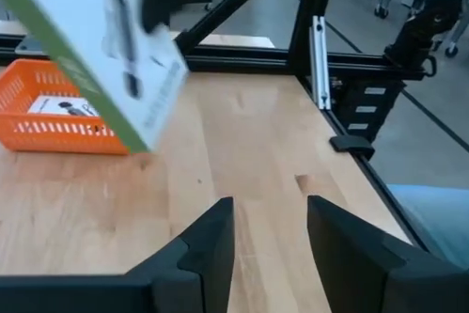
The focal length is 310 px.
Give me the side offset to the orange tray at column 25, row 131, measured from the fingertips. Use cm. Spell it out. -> left by twenty-two centimetres
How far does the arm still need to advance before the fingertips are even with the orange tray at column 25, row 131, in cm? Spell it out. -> nineteen centimetres
